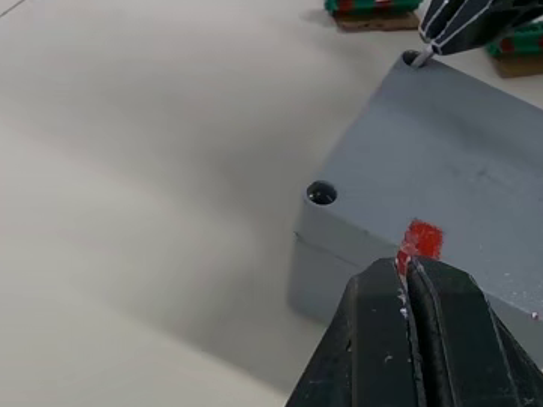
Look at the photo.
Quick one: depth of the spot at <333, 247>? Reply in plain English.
The camera is 156 millimeters from the spot at <333, 247>.

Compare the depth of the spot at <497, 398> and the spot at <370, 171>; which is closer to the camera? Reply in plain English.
That would be the spot at <497, 398>.

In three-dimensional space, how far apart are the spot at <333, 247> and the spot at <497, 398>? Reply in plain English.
About 98 millimeters.

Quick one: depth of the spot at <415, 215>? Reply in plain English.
Estimated at 150 millimeters.

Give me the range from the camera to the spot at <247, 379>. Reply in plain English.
I'd estimate 171 millimeters.

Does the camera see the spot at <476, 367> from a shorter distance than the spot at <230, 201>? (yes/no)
Yes.

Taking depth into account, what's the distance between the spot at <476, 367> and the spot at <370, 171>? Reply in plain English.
100 millimeters

